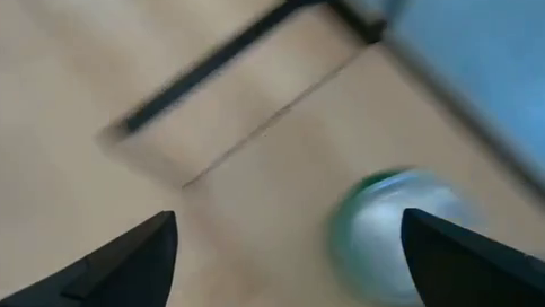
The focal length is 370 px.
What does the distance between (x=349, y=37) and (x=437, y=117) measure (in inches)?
4.97

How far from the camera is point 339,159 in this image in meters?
0.294

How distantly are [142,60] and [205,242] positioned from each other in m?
0.198

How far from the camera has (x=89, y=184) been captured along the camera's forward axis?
1.127ft

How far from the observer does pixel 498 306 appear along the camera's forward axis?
70 millimetres

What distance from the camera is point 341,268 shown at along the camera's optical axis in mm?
271

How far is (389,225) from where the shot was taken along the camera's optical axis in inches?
10.69

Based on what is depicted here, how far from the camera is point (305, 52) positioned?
0.372 meters

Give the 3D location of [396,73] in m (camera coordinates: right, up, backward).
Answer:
(0.102, 0.065, -0.312)

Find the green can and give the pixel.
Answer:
(388, 236)

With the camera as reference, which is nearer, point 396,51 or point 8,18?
point 396,51

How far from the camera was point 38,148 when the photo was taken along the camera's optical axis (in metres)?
0.356

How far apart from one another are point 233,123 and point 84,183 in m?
0.155

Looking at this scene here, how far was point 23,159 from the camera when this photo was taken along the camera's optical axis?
13.91 inches

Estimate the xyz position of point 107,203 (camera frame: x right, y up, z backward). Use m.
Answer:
(-0.156, -0.047, -0.338)

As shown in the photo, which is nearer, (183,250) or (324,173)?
(324,173)

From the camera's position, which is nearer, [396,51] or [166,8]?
[396,51]

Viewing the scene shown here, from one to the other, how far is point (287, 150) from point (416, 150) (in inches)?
3.97
